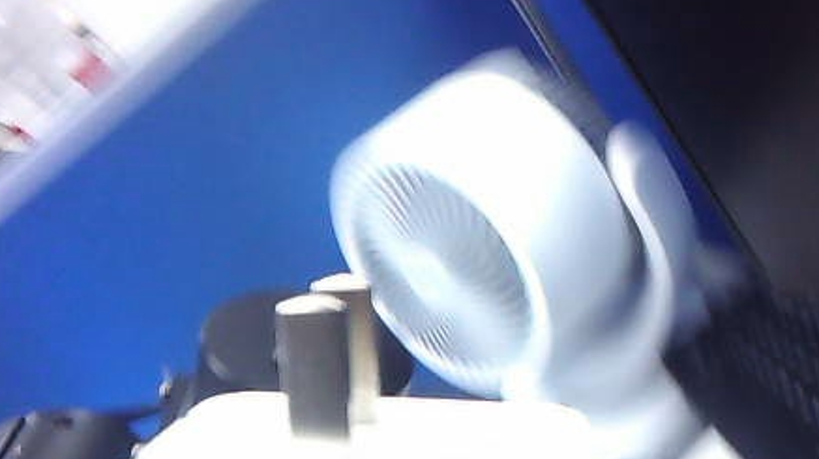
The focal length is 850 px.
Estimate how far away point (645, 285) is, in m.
0.621
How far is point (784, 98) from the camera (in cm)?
29.4
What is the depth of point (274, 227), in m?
0.673
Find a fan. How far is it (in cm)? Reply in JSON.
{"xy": [521, 257], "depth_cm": 51.2}
